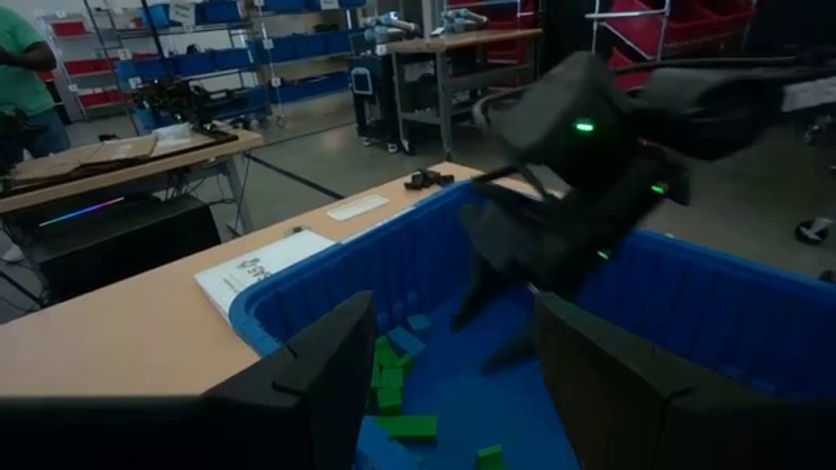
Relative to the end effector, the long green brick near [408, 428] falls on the left.
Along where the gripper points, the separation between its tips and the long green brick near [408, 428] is 0.287 m.
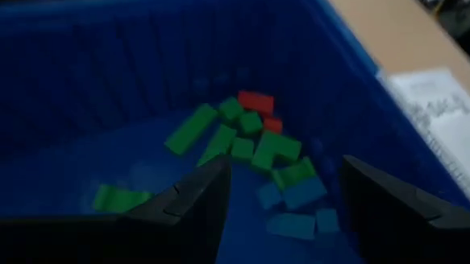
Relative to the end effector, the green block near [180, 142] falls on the left.
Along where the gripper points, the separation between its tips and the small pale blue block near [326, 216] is 0.173 m.
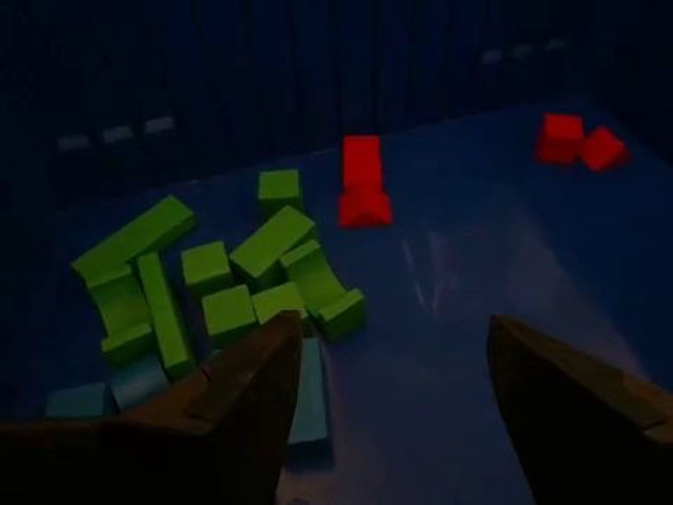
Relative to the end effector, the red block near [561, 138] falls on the right.
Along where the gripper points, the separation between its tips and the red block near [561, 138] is 0.294 m.
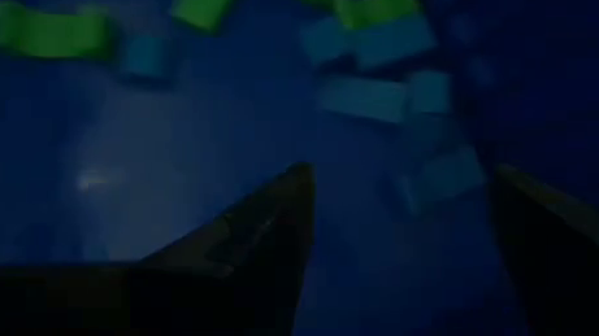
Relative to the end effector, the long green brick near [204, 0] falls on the left.
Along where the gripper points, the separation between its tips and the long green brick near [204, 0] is 0.198 m.
